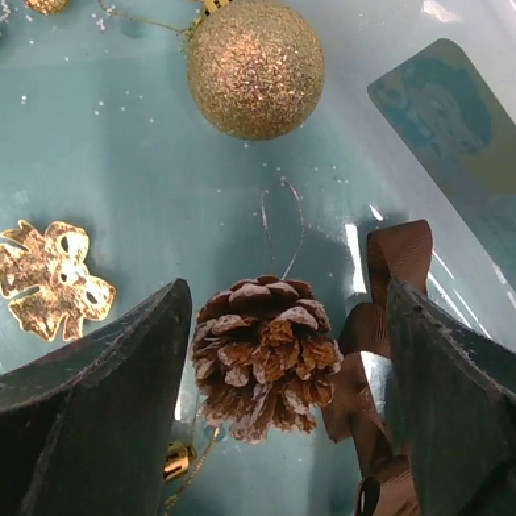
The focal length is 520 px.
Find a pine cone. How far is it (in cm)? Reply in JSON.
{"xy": [265, 356], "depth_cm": 13.5}
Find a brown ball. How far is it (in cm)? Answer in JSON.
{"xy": [256, 55], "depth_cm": 12.5}
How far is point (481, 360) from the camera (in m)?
0.090
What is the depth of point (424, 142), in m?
0.141
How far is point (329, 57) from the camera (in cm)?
14.9
